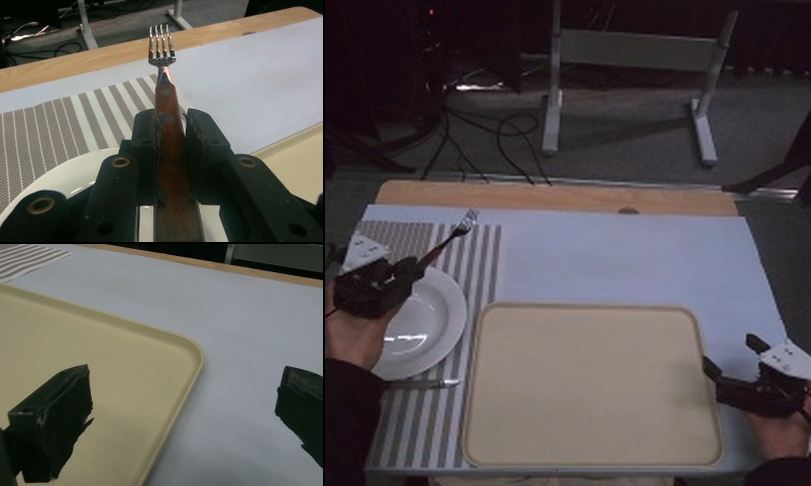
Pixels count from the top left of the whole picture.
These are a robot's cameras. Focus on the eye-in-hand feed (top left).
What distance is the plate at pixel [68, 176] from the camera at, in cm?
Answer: 19.4 centimetres.
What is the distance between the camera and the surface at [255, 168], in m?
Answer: 0.071 metres.
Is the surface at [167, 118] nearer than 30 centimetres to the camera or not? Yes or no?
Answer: Yes.
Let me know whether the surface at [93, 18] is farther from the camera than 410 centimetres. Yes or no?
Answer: No.
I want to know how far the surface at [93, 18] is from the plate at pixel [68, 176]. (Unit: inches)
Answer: 70.0 inches.
